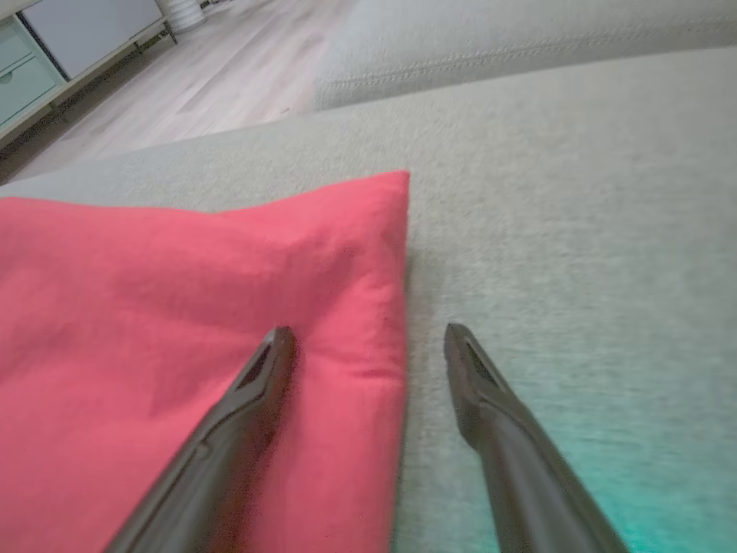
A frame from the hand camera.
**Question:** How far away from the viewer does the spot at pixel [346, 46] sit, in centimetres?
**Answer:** About 45.4 cm

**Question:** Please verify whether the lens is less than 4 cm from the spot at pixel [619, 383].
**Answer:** No

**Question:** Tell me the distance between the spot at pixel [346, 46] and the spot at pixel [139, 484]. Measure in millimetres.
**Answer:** About 488 mm

